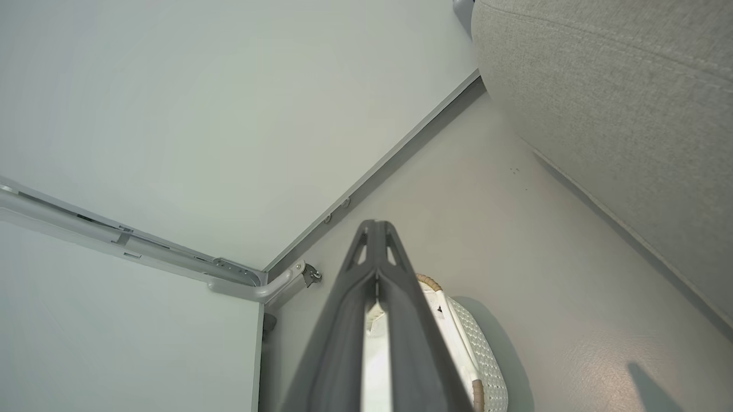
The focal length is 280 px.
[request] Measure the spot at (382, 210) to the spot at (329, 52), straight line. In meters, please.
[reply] Close to 0.413 m.
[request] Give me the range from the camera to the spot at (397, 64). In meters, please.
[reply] Looks like 0.619 m.
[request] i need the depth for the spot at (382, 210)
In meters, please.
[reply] 0.793 m from the camera.
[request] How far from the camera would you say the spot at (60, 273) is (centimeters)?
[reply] It's roughly 56.1 cm from the lens.
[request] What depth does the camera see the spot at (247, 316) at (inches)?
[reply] Estimated at 32.1 in.
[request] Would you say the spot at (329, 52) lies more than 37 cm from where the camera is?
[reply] Yes
